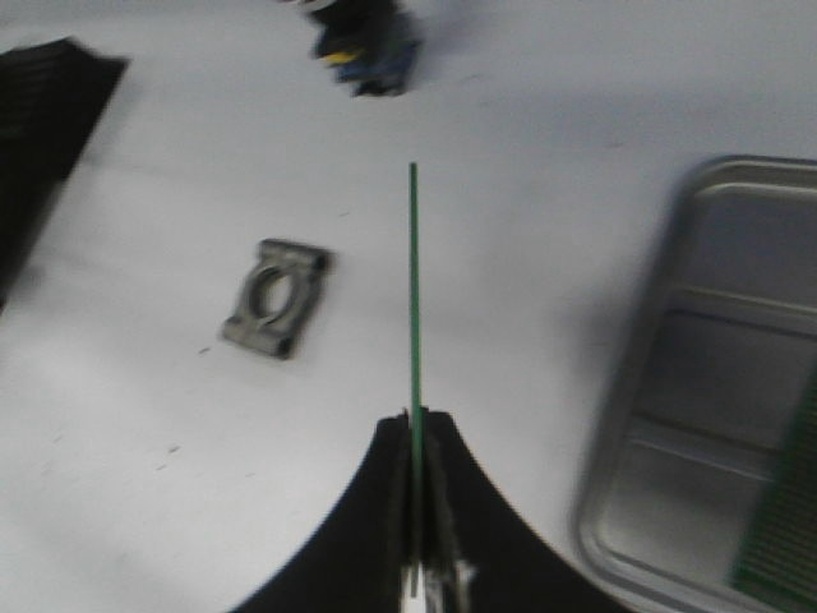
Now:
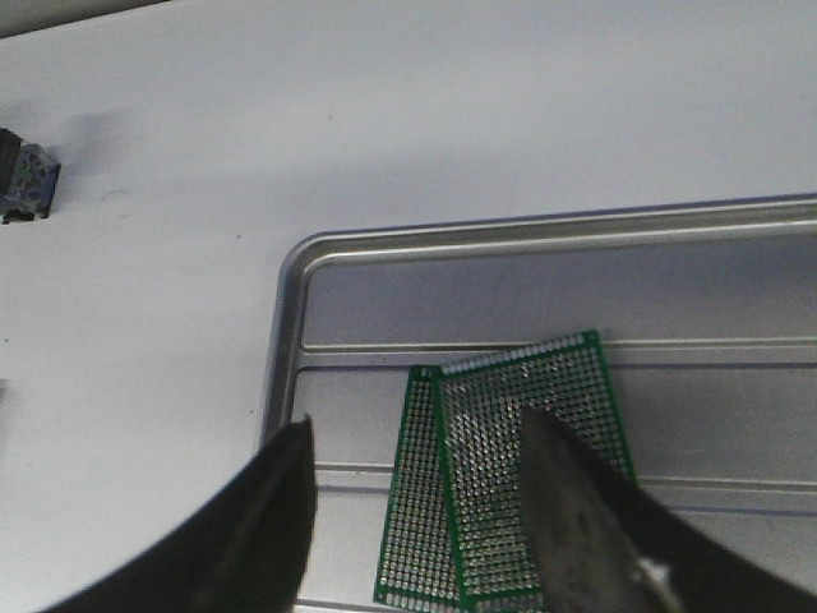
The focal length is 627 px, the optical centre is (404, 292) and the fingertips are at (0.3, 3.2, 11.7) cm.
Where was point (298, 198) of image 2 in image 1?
[700, 113]
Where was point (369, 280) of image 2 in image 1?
[784, 222]
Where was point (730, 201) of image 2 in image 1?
out of view
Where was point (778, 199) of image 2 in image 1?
out of view
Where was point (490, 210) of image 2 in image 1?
out of view
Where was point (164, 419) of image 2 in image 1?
[499, 329]
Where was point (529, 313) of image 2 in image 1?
out of view
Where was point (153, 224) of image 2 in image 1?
[515, 117]
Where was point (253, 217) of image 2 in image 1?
[637, 125]
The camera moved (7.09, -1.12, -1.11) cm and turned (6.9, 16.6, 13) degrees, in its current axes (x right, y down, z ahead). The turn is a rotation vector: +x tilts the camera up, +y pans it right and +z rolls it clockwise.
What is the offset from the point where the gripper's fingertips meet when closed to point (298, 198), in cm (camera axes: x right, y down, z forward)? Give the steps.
Match in image 1: (700, 113)
Lens distortion: small
Without the rotation = (700, 113) rotated by (-6.9, -16.6, -13) degrees = (462, 167)
Disparity in x = 462 - 298 = 164 px
Pixels from centre = 462 - 404 = 58 px
Depth = (focal length × move right - pixels from centre × move ahead) / disparity = (627 × 7.09 - 58 × (-1.11)) / 164 = (4445.43 - (-64.38)) / 164 = 4509.81 / 164 = 27.5 cm
Right of the camera = (x - centre x) × depth / focal length = (298 - 404) × 27.5 / 627 = -4.6 cm
Down from the camera = (y - centre y) × depth / focal length = (198 - 292) × 27.5 / 627 = -4.1 cm
Offset = (right, down, depth) - fingertips = (-4.6, -4.1, 27.5) - (0.3, 3.2, 11.7) = (-4.9, -7.3, 15.8) cm
Between the fingers? no
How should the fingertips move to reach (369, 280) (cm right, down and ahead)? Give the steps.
Match in image 1: (784, 222)
Lens distortion: small
Without the rotation = (784, 222) rotated by (-6.9, -16.6, -13) degrees = (552, 247)
Disparity in x = 552 - 369 = 183 px
Pixels from centre = 552 - 404 = 148 px
Depth = (focal length × move right - pixels from centre × move ahead) / disparity = (627 × 7.09 - 148 × (-1.11)) / 183 = (4445.43 - (-164.28)) / 183 = 4609.71 / 183 = 25.2 cm
Right of the camera = (x - centre x) × depth / focal length = (369 - 404) × 25.2 / 627 = -1.4 cm
Down from the camera = (y - centre y) × depth / focal length = (280 - 292) × 25.2 / 627 = -0.5 cm
Offset = (right, down, depth) - fingertips = (-1.4, -0.5, 25.2) - (0.3, 3.2, 11.7) = (-1.7, -3.7, 13.5) cm
Between the fingers? no
